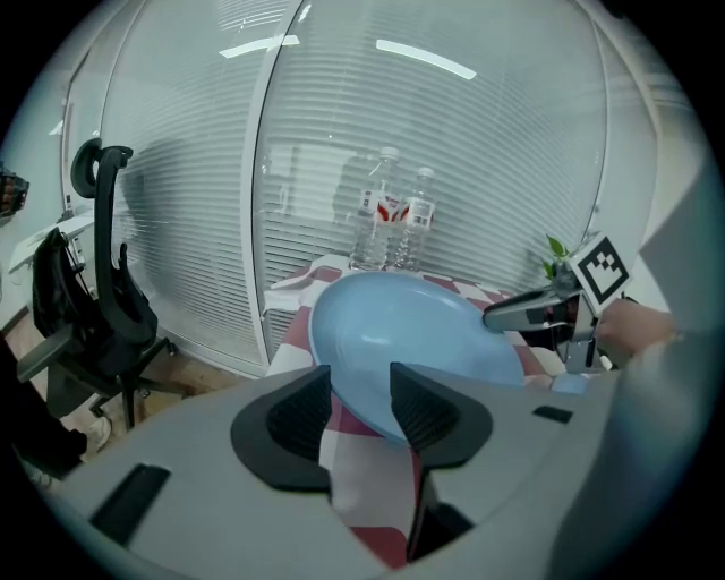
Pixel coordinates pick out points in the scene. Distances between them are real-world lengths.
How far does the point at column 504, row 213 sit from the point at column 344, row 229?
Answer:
~439 mm
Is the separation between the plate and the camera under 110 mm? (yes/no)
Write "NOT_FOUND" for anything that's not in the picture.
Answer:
no
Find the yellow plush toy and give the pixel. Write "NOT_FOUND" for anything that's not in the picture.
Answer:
NOT_FOUND
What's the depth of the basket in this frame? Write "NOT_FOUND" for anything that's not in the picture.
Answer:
NOT_FOUND
